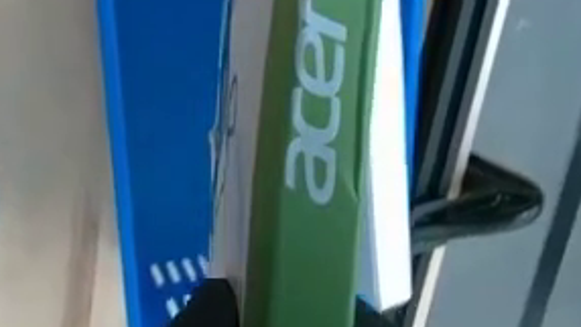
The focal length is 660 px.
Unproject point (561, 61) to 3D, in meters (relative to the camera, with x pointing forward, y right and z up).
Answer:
(1.452, 0.557, 0.208)

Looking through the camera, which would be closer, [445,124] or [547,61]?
[445,124]

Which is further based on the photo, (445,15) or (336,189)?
(445,15)

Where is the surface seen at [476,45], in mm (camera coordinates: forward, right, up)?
(308, 81, 52)

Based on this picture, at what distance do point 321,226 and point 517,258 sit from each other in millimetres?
1585

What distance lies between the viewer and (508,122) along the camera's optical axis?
143.7 cm

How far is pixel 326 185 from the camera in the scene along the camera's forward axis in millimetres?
76

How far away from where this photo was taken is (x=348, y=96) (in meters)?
0.08

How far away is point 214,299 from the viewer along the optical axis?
9.5 cm

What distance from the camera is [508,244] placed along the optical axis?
5.040 feet

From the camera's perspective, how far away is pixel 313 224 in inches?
2.98

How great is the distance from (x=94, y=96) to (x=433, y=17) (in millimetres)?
158

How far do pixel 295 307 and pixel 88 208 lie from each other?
8.40 inches

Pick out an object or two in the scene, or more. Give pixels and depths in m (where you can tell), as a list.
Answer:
- shallow blue tray (161, 145)
- flat green-and-white packet (311, 84): 0.077 m

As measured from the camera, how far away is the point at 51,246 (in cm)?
26.8

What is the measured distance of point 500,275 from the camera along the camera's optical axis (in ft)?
5.10

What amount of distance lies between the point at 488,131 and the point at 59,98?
1.27 metres

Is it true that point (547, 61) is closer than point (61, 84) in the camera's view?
No
